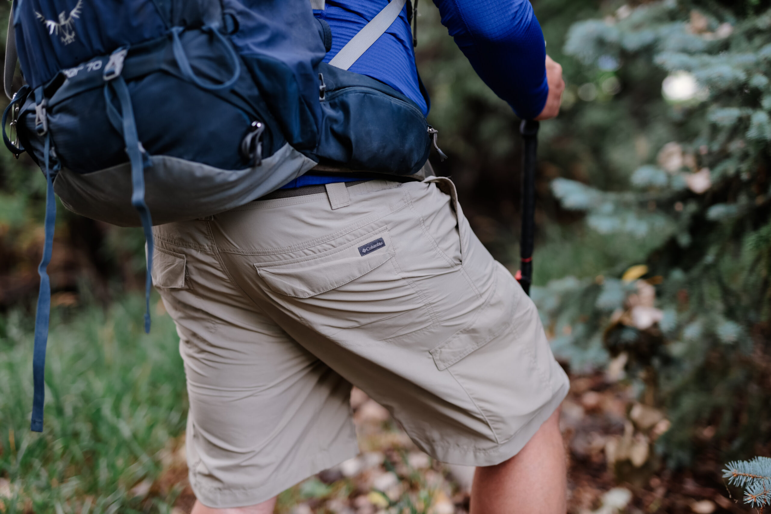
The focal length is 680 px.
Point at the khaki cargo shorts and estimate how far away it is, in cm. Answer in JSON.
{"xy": [347, 331], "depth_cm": 84.0}
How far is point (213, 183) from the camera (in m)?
0.688
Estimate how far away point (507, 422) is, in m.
0.867
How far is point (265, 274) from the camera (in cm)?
79.6
